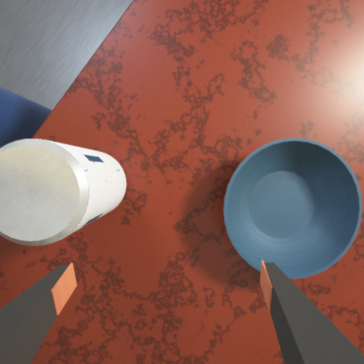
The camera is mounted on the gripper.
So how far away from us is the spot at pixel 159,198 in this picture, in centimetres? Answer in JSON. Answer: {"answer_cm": 29.8}
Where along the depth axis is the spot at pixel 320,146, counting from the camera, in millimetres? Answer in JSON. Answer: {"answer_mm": 258}
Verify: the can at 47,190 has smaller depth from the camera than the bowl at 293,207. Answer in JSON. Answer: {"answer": true}
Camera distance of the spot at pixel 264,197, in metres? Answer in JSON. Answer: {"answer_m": 0.293}
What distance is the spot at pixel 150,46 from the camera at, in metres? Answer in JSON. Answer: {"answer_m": 0.291}
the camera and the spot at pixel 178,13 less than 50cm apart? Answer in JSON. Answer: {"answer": true}
